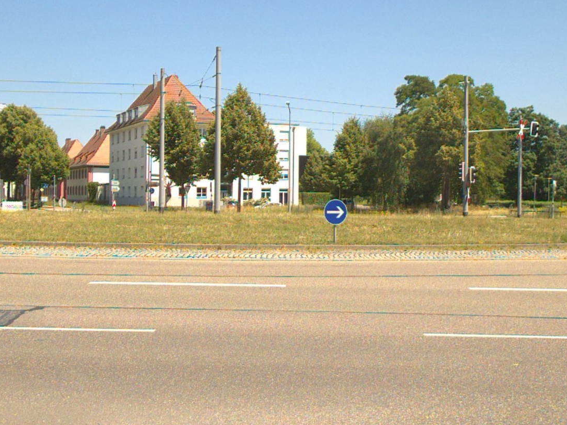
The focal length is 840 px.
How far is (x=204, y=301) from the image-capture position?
11385mm

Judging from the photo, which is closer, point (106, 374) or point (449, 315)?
point (106, 374)

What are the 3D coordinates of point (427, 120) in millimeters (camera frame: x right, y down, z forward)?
(13466, -8279, 79219)

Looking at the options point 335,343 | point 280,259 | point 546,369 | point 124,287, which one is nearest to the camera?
point 546,369

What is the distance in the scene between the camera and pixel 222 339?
338 inches

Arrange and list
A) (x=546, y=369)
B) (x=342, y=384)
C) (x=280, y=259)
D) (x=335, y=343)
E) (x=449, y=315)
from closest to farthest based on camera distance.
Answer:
(x=342, y=384), (x=546, y=369), (x=335, y=343), (x=449, y=315), (x=280, y=259)

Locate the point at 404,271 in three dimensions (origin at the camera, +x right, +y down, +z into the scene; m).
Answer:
(2.18, 1.02, 15.38)

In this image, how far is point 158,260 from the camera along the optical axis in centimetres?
1719

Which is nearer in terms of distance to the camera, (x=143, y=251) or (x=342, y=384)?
(x=342, y=384)

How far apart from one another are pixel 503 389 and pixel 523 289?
6811 mm

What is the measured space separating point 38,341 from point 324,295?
4812 millimetres

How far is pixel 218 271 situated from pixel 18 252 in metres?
5.44

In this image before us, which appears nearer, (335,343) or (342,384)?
(342,384)

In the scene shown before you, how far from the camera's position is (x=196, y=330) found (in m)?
9.04

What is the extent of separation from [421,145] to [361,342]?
72108 mm

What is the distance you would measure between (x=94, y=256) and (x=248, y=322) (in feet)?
28.9

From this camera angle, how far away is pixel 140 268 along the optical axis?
15.6m

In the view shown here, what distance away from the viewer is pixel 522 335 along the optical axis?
29.4 ft

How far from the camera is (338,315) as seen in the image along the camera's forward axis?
10.2 m

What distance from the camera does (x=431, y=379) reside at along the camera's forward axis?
6960 millimetres

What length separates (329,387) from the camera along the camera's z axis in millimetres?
6646

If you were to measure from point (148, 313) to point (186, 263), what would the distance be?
6285 millimetres

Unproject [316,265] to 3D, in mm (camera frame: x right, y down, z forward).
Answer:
(629, 981, 16391)
